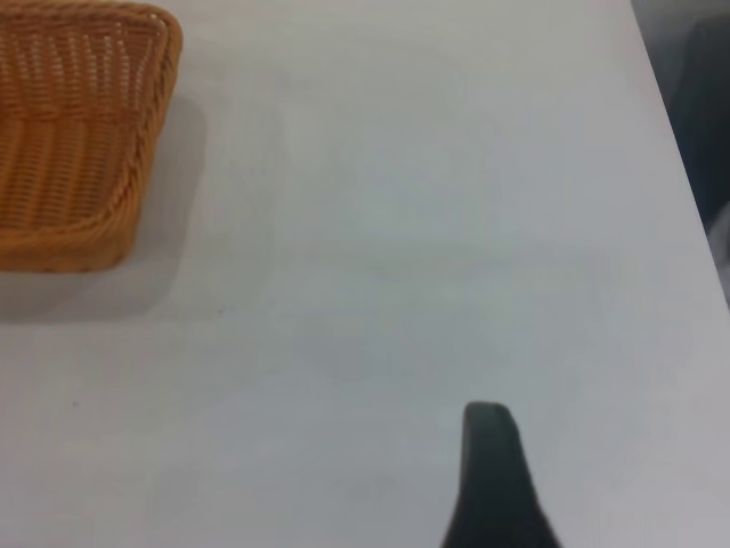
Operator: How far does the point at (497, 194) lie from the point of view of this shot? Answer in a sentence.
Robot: As far as I can tell, the point at (497, 194) is 21.1 inches from the camera.
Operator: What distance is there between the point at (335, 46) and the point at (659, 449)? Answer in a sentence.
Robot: The straight-line distance between the point at (335, 46) and the point at (659, 449) is 16.0 inches.
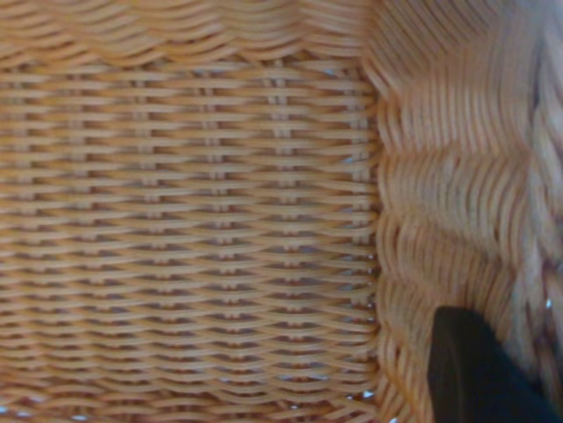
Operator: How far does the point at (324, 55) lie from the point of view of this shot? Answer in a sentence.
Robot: As far as I can tell, the point at (324, 55) is 6.8 inches from the camera.
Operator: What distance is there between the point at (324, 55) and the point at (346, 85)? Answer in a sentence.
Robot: The straight-line distance between the point at (324, 55) and the point at (346, 85) is 0.5 inches.
